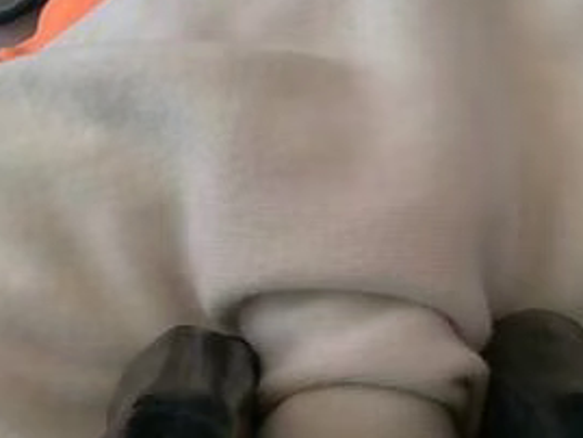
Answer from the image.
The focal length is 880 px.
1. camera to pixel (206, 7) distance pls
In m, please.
0.107
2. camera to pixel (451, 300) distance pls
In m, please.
0.085
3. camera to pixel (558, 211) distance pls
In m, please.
0.097
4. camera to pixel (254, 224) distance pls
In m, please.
0.087
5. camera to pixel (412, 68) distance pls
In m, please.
0.095
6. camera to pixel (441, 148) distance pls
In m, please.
0.090
